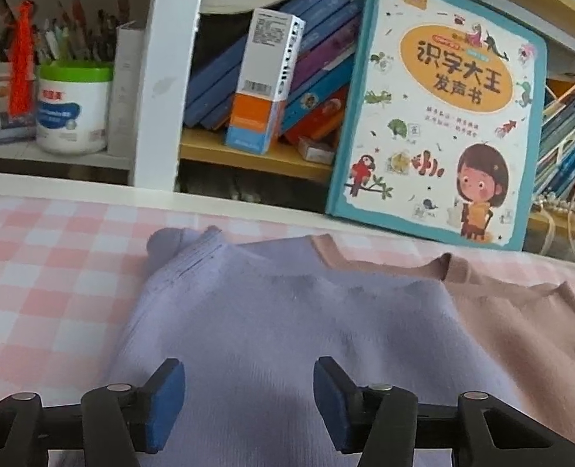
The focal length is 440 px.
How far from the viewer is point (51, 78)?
401 millimetres

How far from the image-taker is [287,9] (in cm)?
44.3

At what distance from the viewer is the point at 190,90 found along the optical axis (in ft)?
1.518

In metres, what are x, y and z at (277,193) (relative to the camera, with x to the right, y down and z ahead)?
(-0.010, -0.043, 0.480)

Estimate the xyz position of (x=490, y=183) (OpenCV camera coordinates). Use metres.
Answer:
(0.228, -0.058, 0.454)

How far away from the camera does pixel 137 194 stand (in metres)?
0.387

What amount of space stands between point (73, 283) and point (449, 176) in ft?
1.233

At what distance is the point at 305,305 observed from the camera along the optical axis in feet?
0.759

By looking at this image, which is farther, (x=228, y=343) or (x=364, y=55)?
(x=364, y=55)

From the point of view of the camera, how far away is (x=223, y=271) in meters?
0.239

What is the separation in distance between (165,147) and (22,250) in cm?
17.5

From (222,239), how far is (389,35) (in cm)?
30.7

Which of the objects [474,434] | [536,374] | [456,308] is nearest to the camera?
[474,434]

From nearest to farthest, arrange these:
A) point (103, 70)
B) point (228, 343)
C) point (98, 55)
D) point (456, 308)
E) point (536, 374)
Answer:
point (228, 343), point (536, 374), point (456, 308), point (103, 70), point (98, 55)

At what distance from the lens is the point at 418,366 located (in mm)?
196

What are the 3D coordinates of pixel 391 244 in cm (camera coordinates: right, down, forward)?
(10.0, 1.0, 41.5)

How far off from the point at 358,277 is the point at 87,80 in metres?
0.348

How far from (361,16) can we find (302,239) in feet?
0.863

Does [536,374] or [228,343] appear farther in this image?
[536,374]

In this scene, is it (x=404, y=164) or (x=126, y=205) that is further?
(x=404, y=164)

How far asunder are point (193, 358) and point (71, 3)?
0.548 m

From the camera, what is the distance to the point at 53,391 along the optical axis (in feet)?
0.558

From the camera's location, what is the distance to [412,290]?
0.842ft
